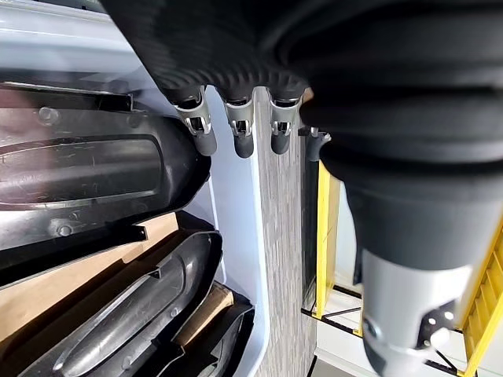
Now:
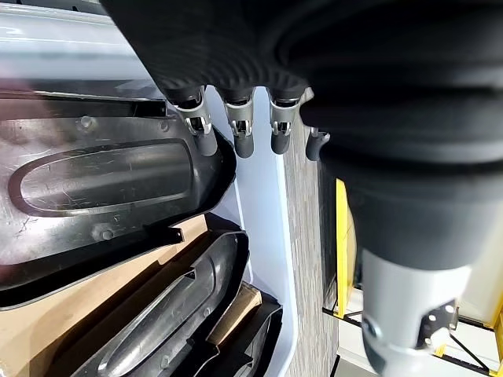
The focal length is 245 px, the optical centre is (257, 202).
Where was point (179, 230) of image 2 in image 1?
[143, 228]
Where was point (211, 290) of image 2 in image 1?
[180, 290]
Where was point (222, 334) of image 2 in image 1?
[189, 335]
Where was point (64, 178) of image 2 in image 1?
[19, 171]
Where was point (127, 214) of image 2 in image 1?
[88, 210]
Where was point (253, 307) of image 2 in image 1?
[224, 307]
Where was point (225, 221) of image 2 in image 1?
[199, 221]
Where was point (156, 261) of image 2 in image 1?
[120, 260]
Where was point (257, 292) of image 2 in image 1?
[229, 292]
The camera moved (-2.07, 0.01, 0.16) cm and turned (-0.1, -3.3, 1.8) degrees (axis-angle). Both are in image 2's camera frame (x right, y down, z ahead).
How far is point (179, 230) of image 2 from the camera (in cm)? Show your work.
Match in image 1: (143, 228)
Lens distortion: small
Without the rotation = (143, 228) rotated by (0.1, 3.3, -1.8) degrees = (161, 230)
Disparity in x = 161 - 179 = -18 px
Pixels from centre = 161 - 257 = -96 px
Depth = (focal length * move right - pixels from centre * move ahead) / disparity = (245 * (-2.07) - (-96) * 0.16) / (-18) = (-507.15 - (-15.36)) / (-18) = -491.79 / (-18) = 27.3 cm
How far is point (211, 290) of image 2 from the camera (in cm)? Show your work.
Match in image 1: (180, 290)
Lens distortion: small
Without the rotation = (180, 290) rotated by (0.1, 3.3, -1.8) degrees = (198, 290)
Disparity in x = 198 - 211 = -13 px
Pixels from centre = 198 - 257 = -59 px
Depth = (focal length * move right - pixels from centre * move ahead) / disparity = (245 * (-2.07) - (-59) * 0.16) / (-13) = (-507.15 - (-9.44)) / (-13) = -497.71 / (-13) = 38.3 cm
